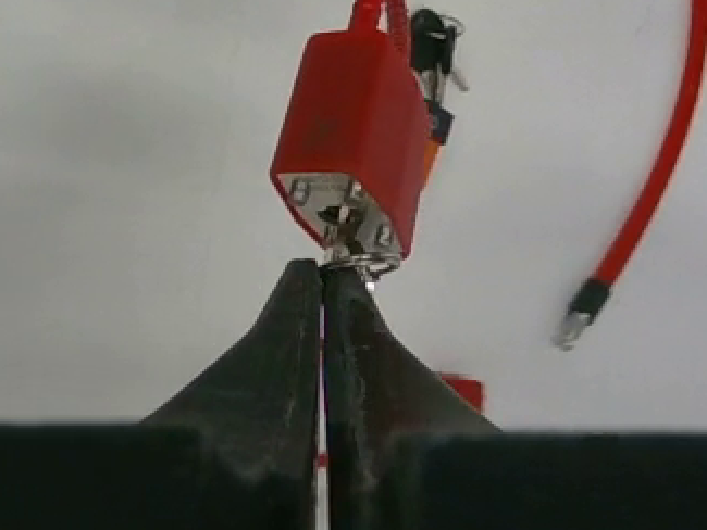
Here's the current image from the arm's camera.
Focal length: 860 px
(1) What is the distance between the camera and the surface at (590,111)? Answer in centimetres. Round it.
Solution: 51 cm from the camera.
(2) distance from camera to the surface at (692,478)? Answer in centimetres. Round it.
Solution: About 3 cm.
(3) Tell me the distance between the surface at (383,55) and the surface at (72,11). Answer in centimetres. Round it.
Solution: Roughly 21 cm in a straight line.
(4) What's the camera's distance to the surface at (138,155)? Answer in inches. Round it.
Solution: That's 13 in.
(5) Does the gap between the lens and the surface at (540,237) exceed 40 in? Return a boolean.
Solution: False
